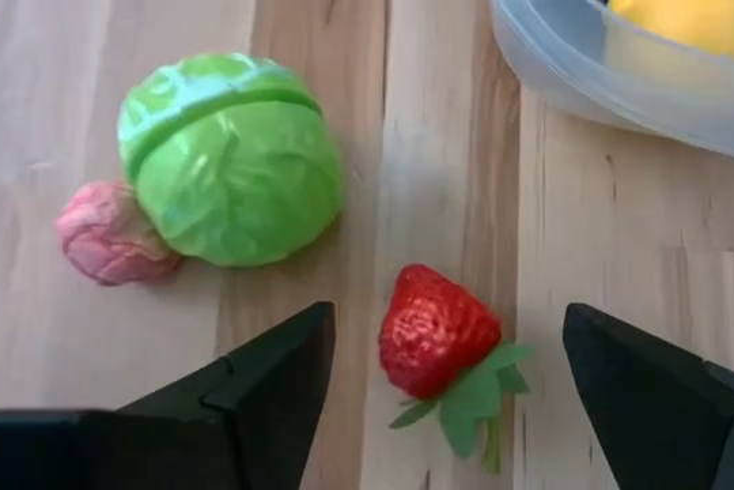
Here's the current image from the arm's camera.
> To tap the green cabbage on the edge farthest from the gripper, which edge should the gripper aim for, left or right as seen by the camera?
left
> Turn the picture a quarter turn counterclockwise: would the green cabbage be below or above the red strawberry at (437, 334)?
below
